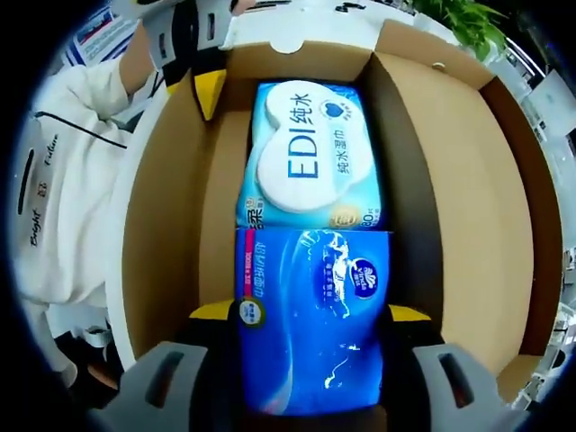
Along the camera's viewing axis, the dark blue tissue pack at [315, 315] is 9.0 cm out.
The picture puts the open shoe box at [162, 207] at a depth of 9.4 cm.
The surface at [436, 166] appears at a camera distance of 8.0 cm.
